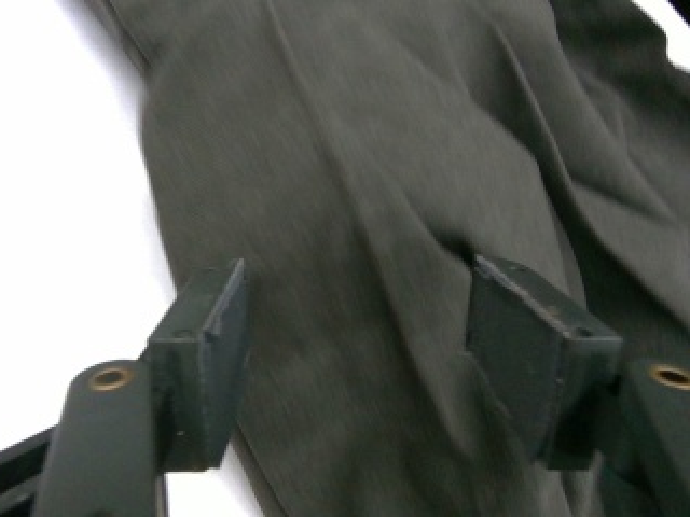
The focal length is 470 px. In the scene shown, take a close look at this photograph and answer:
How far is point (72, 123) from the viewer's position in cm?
17.1

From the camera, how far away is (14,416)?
13.7 cm

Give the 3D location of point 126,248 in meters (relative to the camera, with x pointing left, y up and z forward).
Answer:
(0.079, 0.004, 0.166)

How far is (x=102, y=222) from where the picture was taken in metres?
0.165

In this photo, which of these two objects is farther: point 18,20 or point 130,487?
point 18,20

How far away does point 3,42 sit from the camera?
0.169 m

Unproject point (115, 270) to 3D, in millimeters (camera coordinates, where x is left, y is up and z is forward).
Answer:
(82, -4, 162)

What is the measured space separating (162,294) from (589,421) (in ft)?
0.458

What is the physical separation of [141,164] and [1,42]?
69 millimetres

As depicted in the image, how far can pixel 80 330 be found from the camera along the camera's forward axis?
0.152 meters

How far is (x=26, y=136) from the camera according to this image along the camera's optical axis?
0.163 meters

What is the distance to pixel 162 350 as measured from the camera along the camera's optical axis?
6.8 cm

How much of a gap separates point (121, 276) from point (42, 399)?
46 millimetres

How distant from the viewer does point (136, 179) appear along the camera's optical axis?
17.5 centimetres

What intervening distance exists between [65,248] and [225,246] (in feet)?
0.190

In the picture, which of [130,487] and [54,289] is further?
[54,289]

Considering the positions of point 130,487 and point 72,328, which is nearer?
point 130,487

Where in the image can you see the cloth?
(361, 216)
